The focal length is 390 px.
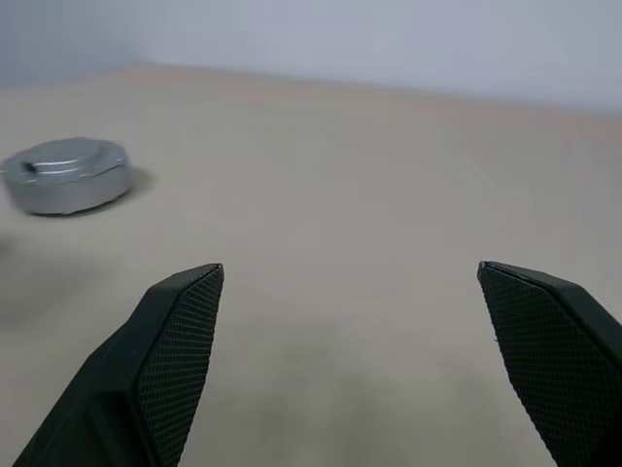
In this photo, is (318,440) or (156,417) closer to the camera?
(156,417)

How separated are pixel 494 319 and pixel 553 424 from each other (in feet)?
0.092

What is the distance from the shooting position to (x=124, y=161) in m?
0.315

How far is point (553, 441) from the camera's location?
7.4 centimetres

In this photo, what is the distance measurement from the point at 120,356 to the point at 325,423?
0.082 meters

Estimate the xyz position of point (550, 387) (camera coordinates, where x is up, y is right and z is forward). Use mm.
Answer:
(-30, 48, 74)

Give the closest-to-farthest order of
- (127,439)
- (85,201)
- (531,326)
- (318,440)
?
(127,439), (531,326), (318,440), (85,201)

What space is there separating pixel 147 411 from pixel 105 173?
0.286m

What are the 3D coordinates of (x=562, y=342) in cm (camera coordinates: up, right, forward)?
(-2.0, 4.8, 7.0)

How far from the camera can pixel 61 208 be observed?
28.9 cm

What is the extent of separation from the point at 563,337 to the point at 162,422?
7.4 cm

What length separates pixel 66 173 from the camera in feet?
0.948

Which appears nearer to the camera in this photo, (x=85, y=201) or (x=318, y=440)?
(x=318, y=440)

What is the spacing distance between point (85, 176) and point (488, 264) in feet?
0.967

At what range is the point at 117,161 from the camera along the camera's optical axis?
1.016 feet

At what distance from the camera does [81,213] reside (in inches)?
11.72

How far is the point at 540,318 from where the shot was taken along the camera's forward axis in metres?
0.077

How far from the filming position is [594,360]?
0.206ft

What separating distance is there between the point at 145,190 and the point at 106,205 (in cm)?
3.5

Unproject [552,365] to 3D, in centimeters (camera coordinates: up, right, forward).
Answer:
(-2.5, 4.7, 7.3)

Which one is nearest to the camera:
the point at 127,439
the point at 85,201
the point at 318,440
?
the point at 127,439

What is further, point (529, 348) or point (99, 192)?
point (99, 192)

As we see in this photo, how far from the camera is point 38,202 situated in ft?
0.939
